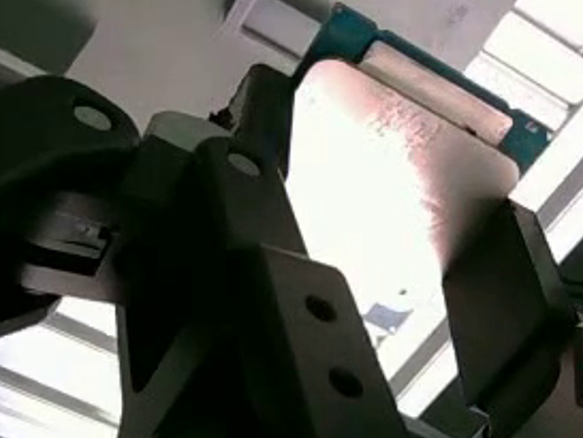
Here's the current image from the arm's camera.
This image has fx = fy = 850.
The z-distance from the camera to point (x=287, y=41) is 25.8 cm.
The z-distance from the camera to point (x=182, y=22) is 26.6 cm.
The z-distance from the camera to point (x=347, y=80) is 14.3 cm.
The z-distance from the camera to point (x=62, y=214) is 10.9 cm.
